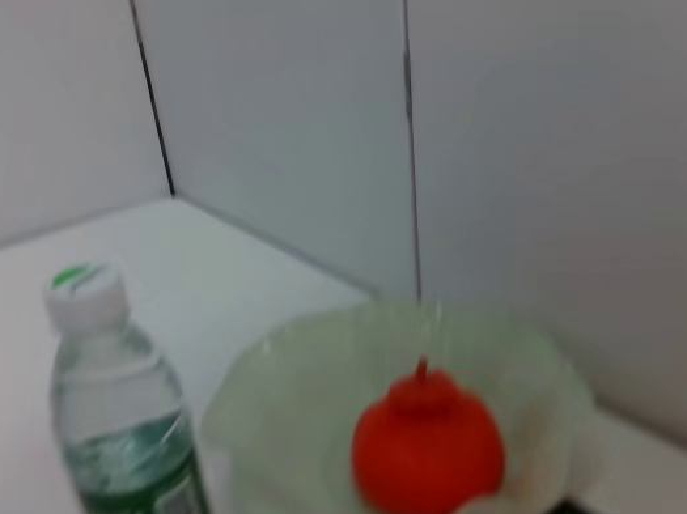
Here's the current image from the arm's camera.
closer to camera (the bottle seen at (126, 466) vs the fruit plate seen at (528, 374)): The bottle.
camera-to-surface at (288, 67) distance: 65.4 cm.
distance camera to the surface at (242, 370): 48.9 cm.
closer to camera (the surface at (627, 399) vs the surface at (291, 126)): The surface at (627, 399).
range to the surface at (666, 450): 47.0 cm.
